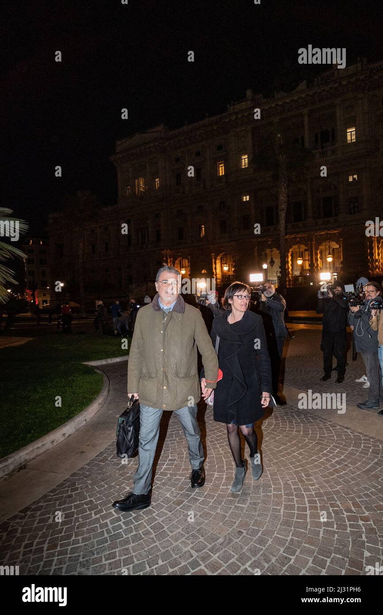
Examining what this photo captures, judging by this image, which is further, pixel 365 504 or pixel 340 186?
pixel 340 186

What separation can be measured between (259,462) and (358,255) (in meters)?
37.1

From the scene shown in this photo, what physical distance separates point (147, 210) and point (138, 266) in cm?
930

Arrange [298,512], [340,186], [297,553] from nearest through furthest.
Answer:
[297,553] → [298,512] → [340,186]

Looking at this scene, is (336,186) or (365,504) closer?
(365,504)

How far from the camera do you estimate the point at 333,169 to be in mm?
38500

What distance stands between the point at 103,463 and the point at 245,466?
74.5 inches

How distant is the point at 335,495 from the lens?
3.47m

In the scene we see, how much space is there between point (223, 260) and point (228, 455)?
145ft

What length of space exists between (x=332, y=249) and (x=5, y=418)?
39.4 meters

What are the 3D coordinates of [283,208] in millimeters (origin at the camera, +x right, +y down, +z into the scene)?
(8940, -9583, 32219)

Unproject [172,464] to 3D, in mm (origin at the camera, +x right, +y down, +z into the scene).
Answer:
(-247, 2016, 4273)

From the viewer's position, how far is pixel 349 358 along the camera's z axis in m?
10.9

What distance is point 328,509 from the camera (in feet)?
10.7

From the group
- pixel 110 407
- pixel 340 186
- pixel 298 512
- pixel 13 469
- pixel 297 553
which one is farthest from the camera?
pixel 340 186

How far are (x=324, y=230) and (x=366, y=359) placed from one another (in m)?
35.8

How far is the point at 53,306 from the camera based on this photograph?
6488 centimetres

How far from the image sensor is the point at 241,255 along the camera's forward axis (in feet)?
146

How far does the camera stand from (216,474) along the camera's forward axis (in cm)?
396

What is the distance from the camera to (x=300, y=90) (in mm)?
39875

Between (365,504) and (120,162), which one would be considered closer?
(365,504)

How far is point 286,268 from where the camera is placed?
39.3m

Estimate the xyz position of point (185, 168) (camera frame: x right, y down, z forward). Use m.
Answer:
(-0.84, -21.11, 50.59)
